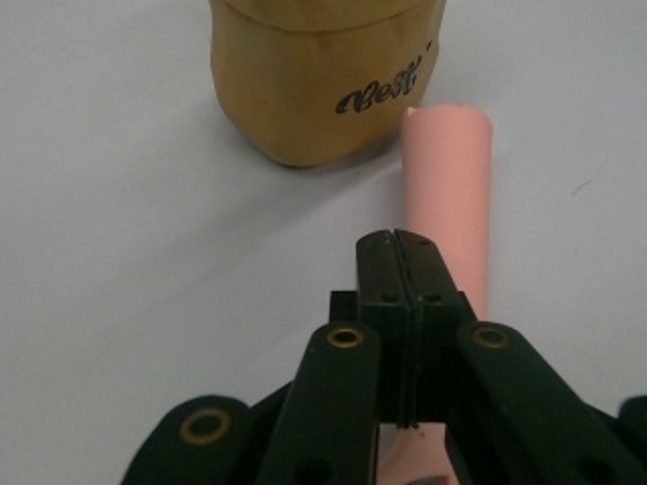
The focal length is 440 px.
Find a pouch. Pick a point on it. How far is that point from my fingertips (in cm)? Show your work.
Where the fingertips would meet: pixel (383, 271), depth ≈ 11.4 cm
Pouch: pixel (322, 69), depth ≈ 12.7 cm
Forward = object depth - fingertip depth = 12.7 - 11.4 = 1.3 cm
Right of the fingertips ≈ -1.7 cm
Down from the fingertips ≈ -5.8 cm
Straight-line distance = sqrt(forward^2 + right^2 + down^2) = sqrt(1.3^2 + (-1.7)^2 + (-5.8)^2) = 6.2 cm
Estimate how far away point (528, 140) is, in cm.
18.0
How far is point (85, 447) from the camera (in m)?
0.125
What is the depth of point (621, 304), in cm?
15.0
